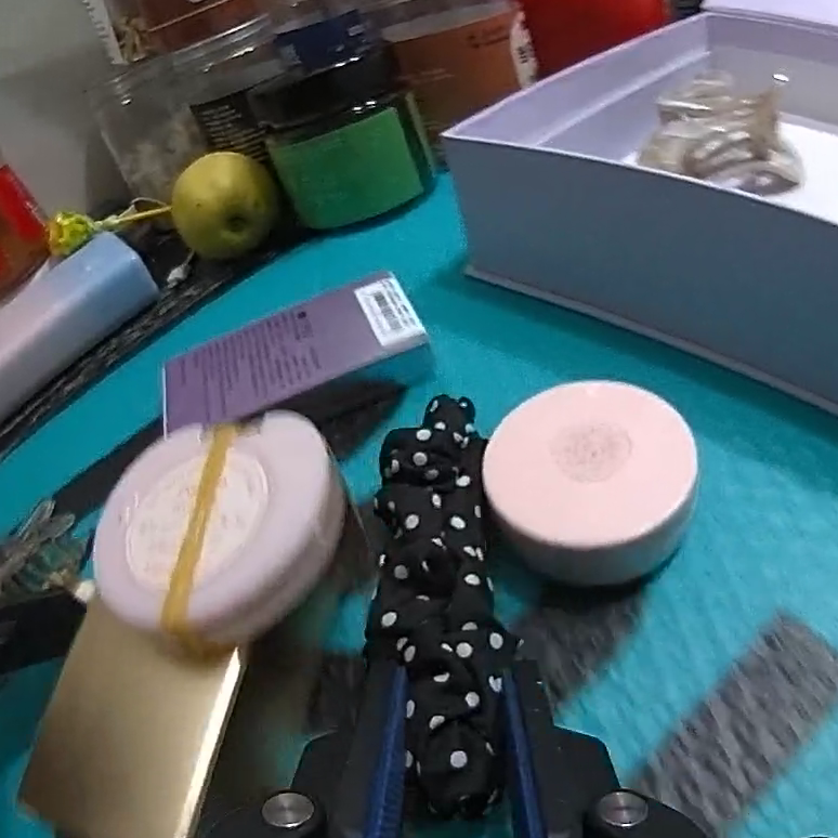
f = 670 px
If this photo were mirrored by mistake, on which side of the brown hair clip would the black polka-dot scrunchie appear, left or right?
Right
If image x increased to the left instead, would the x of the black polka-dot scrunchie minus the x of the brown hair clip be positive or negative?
Positive
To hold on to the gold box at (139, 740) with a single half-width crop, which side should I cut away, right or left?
Right
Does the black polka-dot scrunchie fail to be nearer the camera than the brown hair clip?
No
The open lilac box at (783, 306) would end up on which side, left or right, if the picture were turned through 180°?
Left
